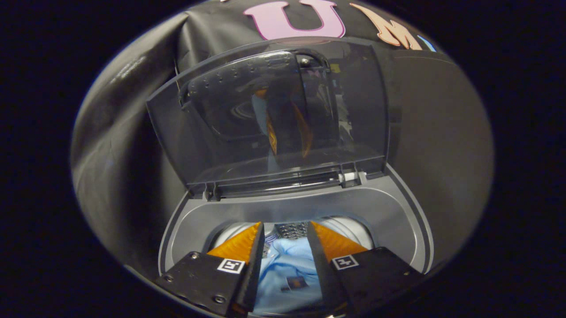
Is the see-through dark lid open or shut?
Open
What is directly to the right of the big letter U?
An orange letter M
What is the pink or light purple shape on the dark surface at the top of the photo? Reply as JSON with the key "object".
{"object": "letter U"}
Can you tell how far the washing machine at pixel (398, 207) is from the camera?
~12.5 cm
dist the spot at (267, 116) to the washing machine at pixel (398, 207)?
~20.0 cm
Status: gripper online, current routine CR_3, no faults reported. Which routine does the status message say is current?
The current routine is CR_3.
